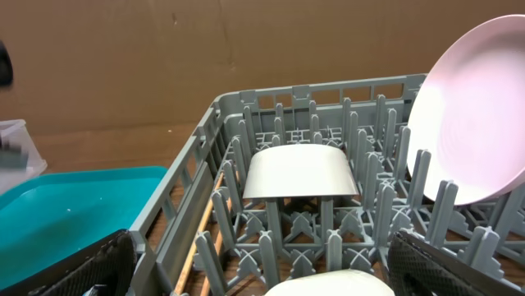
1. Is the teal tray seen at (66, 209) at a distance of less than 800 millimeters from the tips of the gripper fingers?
Yes.
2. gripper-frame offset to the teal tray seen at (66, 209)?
307 millimeters to the left, then 191 millimeters down, then 264 millimeters forward.
